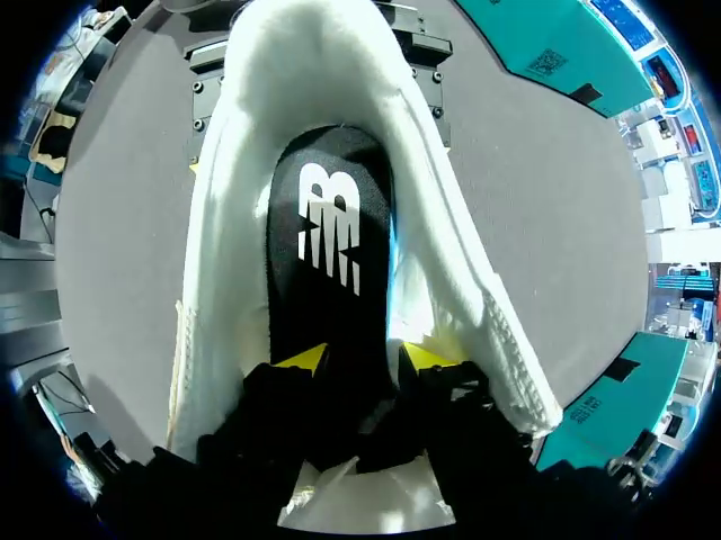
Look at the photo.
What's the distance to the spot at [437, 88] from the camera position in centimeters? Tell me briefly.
The spot at [437, 88] sits about 9.6 cm away.

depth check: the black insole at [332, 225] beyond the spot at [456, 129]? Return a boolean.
false

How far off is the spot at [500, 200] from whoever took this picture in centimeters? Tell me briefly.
15.8 cm from the camera.

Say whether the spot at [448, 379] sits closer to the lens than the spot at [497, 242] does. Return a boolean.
true

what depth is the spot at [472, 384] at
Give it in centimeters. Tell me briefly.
Looks like 6.5 cm.

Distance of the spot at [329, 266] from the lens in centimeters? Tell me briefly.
Looks like 10.6 cm.

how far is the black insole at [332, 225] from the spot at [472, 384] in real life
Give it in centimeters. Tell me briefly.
Best guess: 8.4 cm.

